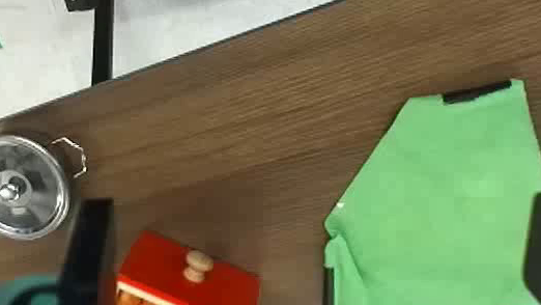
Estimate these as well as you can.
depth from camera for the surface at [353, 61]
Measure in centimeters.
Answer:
Approximately 60 cm.
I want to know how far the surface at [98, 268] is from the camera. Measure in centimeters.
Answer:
Maybe 12 cm.
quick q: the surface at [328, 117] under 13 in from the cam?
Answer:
no
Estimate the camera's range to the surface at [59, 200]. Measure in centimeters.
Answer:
That's 67 cm.
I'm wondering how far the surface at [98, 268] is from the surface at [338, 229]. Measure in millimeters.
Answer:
roughly 544 mm
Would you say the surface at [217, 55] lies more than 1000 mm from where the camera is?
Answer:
no
